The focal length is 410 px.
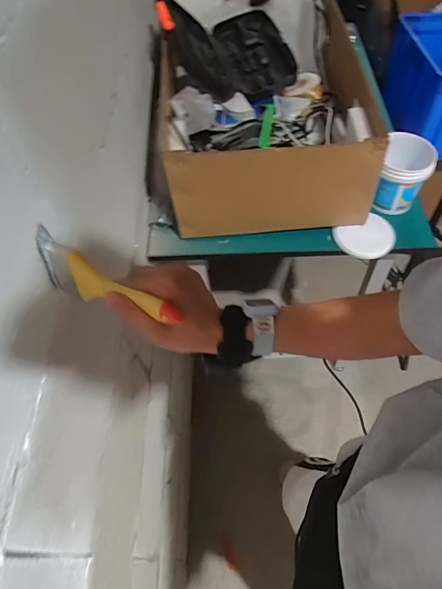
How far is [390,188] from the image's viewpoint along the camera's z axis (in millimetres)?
804

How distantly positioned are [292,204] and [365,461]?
471 mm

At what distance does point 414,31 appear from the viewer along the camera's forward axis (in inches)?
47.25

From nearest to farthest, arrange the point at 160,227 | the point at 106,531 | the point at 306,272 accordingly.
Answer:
the point at 106,531, the point at 160,227, the point at 306,272

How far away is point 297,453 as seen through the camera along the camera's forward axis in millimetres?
1316

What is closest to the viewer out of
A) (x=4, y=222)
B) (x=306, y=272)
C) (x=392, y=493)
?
(x=392, y=493)

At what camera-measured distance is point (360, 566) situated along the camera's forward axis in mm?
366

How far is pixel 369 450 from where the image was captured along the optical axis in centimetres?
41.4

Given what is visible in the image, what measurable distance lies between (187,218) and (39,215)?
38.2 cm

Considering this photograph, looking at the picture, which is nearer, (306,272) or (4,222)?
(4,222)

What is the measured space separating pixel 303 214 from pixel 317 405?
2.684 ft

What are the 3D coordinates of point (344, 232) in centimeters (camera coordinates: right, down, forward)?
(26.3, -13.0, 83.0)

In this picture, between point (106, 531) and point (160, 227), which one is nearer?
point (106, 531)

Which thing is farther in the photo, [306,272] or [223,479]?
[306,272]

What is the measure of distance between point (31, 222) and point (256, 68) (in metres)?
0.703

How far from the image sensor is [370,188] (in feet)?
2.440

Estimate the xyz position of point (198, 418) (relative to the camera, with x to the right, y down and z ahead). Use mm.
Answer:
(-62, 405, 1338)

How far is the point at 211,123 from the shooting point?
0.837m

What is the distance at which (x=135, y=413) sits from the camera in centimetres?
74.3

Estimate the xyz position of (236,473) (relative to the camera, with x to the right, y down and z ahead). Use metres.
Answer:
(0.056, 0.561, 1.262)

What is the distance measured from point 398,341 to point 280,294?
4.135ft

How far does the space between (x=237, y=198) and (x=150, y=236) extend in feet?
0.720

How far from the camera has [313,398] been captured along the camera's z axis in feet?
4.485
